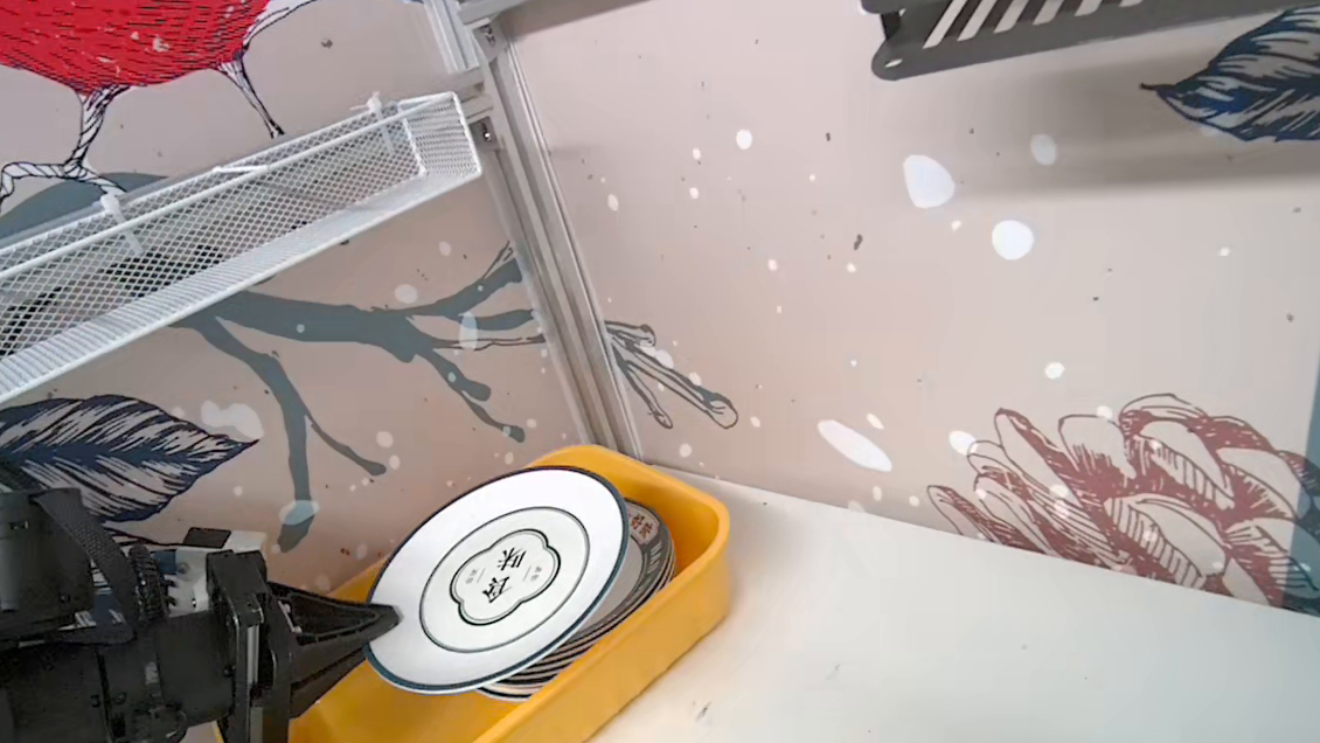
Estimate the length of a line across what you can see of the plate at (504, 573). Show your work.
Real size ≈ 18.7 cm
Edges: (376, 668), (615, 491)
Size in the image = √((615 − 376)² + (668 − 491)²) = 297 px
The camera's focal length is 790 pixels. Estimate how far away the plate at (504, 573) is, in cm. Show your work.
Distance = focal length × real size / size in the image = 790 × 18.7 / 297 = 49.7 cm
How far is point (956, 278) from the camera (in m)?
0.507
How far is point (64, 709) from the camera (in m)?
0.369
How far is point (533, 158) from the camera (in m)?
0.680
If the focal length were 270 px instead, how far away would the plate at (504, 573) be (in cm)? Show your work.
Distance = focal length × real size / size in the image = 270 × 18.7 / 297 = 17.0 cm
